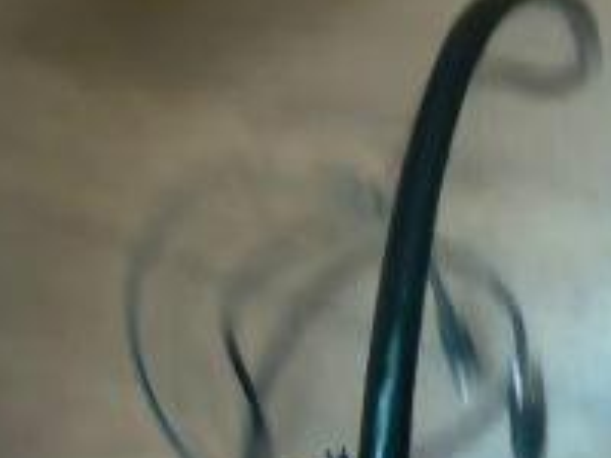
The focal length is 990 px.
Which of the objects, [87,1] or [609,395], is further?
[87,1]

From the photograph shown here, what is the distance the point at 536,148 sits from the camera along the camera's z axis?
1.452 feet

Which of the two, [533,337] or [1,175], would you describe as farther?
[1,175]

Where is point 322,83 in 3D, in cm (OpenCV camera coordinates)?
(0.9, -7.2, 48.5)

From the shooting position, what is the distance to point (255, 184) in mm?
488

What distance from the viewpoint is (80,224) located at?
0.518 metres

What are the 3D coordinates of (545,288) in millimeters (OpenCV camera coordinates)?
(106, 26, 430)

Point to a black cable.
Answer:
(420, 203)

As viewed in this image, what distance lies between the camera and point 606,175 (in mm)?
429

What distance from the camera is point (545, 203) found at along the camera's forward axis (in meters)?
0.437

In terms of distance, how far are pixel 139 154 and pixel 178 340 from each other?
0.098 metres

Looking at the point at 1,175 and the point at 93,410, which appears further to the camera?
the point at 1,175

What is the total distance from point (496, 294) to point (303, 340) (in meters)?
0.092

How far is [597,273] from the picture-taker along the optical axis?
1.389ft

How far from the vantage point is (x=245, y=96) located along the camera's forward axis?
0.498 m

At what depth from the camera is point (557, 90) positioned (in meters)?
0.443

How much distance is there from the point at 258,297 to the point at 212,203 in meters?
0.054

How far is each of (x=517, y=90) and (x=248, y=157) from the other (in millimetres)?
135
